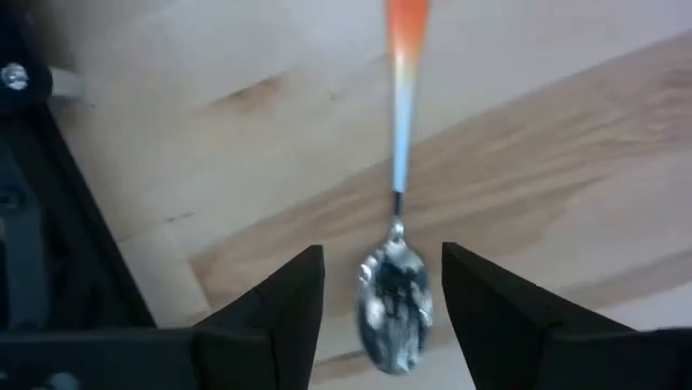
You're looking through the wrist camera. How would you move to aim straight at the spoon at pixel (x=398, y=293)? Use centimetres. 1.2 centimetres right, then 3.7 centimetres down.
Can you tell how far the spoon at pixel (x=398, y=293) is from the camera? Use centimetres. Around 15.6 centimetres.
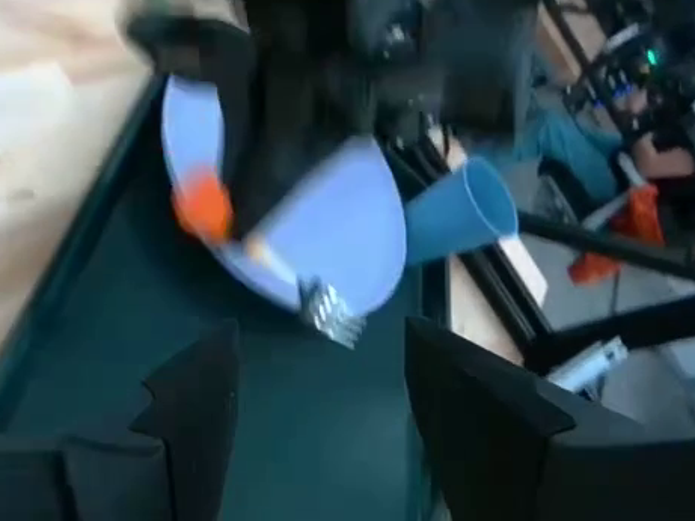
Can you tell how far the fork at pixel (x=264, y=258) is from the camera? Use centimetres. Around 37.2 centimetres.
